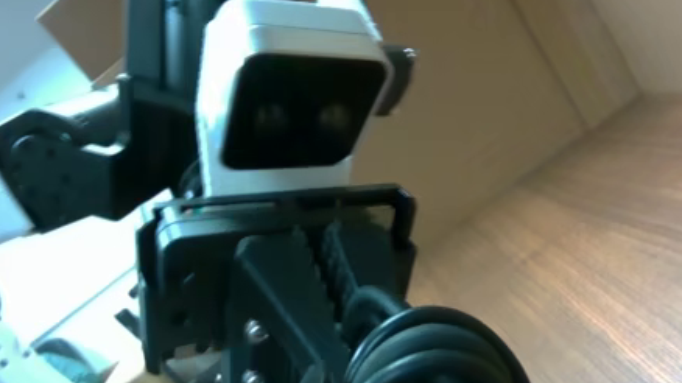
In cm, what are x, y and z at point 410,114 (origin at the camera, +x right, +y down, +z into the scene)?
(12.0, -13.3, 87.7)

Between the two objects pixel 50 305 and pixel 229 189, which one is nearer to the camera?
pixel 229 189

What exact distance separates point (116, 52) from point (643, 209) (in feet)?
2.826

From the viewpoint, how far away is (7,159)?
24.9 cm

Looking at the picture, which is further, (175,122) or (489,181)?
(489,181)

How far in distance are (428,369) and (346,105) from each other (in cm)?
8.2

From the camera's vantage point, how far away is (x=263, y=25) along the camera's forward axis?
0.400 feet

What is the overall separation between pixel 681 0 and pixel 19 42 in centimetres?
228.9

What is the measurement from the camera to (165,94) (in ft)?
0.773

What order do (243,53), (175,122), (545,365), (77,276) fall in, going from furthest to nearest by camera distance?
(77,276)
(545,365)
(175,122)
(243,53)

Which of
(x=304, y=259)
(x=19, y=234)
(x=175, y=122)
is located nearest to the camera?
(x=304, y=259)

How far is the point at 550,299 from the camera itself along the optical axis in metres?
0.564

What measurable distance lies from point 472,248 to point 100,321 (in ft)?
7.078

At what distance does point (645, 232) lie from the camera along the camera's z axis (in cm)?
55.4

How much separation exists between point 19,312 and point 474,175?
96.67 inches

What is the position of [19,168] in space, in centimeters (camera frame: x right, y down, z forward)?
(-15.7, -1.1, 24.9)

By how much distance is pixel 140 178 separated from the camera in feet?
0.810

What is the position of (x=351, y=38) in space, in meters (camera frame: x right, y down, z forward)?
(0.003, -0.039, 0.130)

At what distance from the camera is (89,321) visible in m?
2.404

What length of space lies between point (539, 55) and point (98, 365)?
7.894 ft

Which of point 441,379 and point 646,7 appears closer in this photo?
point 441,379

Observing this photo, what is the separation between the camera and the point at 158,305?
0.158 m

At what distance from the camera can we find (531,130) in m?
0.882
